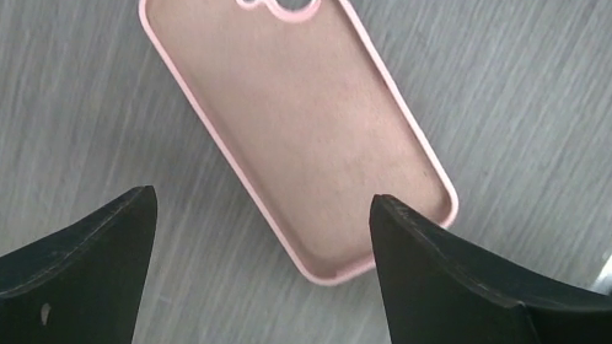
1. How far should you strafe to line up with the phone case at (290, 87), in meters? Just the number. Use signs: + is right.
+0.01
2. Estimate how much forward motion is left before the fingertips draw level with the phone case. In meters, please. Just the number.
0.07
